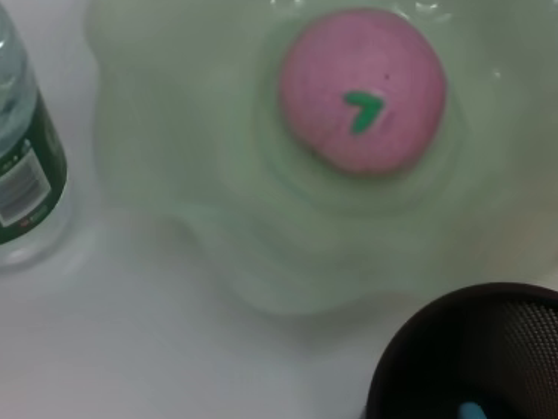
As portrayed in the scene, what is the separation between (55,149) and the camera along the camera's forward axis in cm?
32.8

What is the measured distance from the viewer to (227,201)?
1.209 ft

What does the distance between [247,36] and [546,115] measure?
135mm

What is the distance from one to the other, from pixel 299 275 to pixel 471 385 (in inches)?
3.40

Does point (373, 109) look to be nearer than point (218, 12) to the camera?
Yes

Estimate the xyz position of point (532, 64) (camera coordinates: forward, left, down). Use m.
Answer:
(0.381, -0.109, -0.062)

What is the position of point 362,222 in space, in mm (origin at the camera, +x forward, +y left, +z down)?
(369, -34, 5)

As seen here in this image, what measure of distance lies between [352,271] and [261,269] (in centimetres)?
4.9

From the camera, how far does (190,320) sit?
0.35 metres

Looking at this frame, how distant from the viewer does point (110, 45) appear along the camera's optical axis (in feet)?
1.14

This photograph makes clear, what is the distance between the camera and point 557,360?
260 mm

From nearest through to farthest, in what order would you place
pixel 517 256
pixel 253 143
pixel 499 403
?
pixel 499 403
pixel 517 256
pixel 253 143

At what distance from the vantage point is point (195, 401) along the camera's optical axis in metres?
0.34

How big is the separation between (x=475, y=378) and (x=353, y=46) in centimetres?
13.2

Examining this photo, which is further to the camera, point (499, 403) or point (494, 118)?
point (494, 118)

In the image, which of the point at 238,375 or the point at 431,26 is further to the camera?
the point at 431,26

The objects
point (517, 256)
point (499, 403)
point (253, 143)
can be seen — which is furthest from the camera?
point (253, 143)

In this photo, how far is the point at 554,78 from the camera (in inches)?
14.62

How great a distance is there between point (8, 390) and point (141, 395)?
0.159 feet

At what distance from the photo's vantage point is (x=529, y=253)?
32.5cm

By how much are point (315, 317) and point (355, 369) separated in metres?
0.03

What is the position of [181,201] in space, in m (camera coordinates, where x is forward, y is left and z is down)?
(0.334, 0.036, -0.003)

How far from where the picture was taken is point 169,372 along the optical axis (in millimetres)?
345
